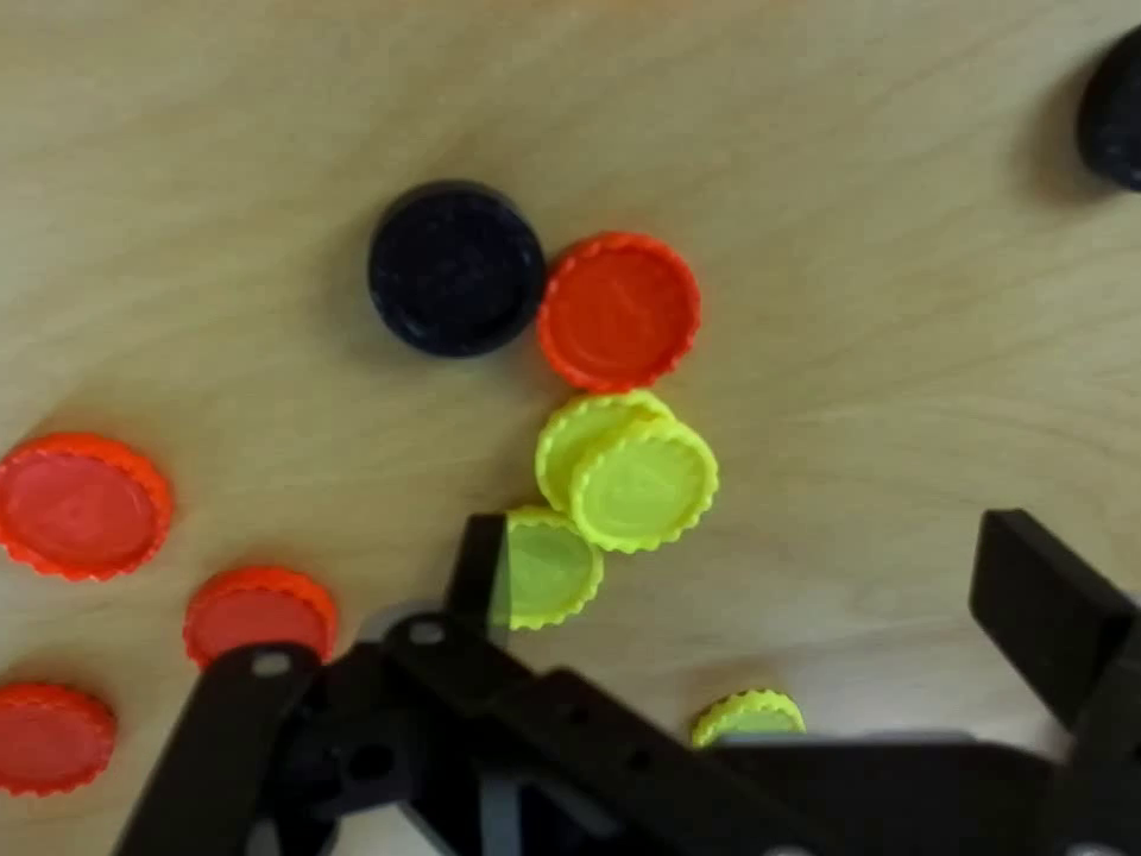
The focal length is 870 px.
[request] Would a robot that believes the yellow chip at pixel (555, 560) is further right than the red chip at pixel (259, 604) in this view be mistaken?
[reply] No.
[request] Panning which way, left or right, would bring the red chip at pixel (259, 604) through the centre of the view before it exits?
[reply] Left.
[request] If the screen darkens row by row starting at the top, which of the red chip at pixel (259, 604) or the black chip at pixel (454, 259) goes dark first?
[reply] The black chip.
